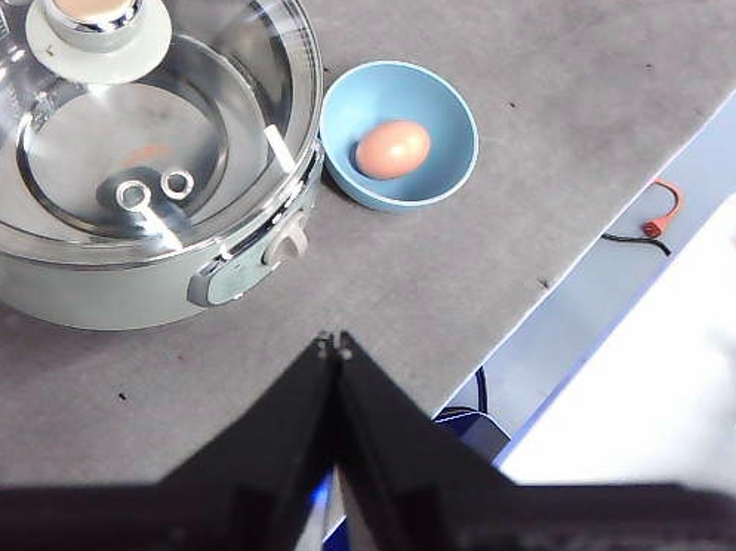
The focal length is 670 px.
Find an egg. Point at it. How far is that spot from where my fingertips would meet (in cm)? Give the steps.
Where the fingertips would meet: at (333, 354), depth ≈ 13.3 cm
Egg: at (391, 148), depth ≈ 49.5 cm
Ahead = object depth − fingertip depth = 49.5 − 13.3 = 36.2 cm
Right of the fingertips ≈ 4.3 cm
Down from the fingertips ≈ -7.9 cm
Distance = √(ahead² + right² + down²) = √(36.2² + 4.3² + (-7.9)²) = 37.3 cm
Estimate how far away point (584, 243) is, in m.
0.532
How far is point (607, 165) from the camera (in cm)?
56.8
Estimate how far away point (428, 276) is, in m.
0.502
